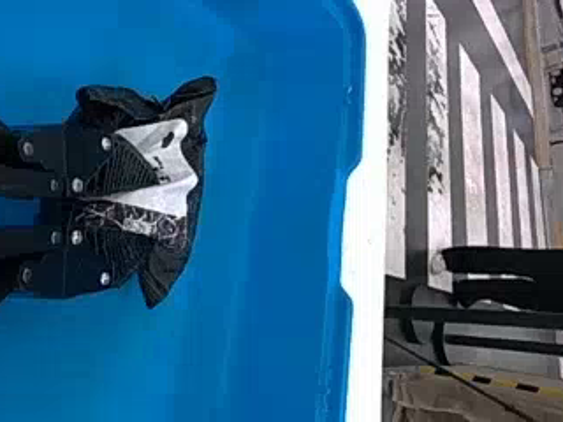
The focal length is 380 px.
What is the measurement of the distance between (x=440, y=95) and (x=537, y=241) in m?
3.221

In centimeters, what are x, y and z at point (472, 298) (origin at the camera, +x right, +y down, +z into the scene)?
(129.0, 59.1, 261.0)

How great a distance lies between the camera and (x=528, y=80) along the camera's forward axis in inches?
240.32

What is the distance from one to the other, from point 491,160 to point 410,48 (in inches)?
72.24

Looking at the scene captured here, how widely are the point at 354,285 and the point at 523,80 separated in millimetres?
6808

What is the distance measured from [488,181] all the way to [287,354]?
397.4 centimetres

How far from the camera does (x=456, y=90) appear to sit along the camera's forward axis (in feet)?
10.816

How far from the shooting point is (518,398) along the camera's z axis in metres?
1.542

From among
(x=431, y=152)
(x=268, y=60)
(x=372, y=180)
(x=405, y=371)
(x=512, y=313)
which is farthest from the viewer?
(x=431, y=152)

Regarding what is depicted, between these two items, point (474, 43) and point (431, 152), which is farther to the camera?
point (474, 43)

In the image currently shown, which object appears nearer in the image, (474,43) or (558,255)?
(558,255)

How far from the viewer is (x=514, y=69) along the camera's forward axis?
535.1 cm

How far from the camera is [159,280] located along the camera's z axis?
0.208 m

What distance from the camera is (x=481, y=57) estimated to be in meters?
4.051

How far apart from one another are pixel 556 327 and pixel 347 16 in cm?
130.7

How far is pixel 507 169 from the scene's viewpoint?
431.8 cm

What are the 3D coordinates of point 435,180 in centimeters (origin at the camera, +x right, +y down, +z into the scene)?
(106.8, -21.5, 268.0)

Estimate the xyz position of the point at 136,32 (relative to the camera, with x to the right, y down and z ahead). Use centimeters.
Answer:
(-8.8, -10.8, 22.7)

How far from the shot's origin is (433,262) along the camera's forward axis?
2.501m

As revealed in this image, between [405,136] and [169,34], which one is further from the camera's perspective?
[405,136]

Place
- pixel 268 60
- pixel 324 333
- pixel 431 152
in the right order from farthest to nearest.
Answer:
pixel 431 152, pixel 268 60, pixel 324 333

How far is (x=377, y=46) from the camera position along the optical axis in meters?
0.473

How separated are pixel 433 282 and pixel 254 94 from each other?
2.439m
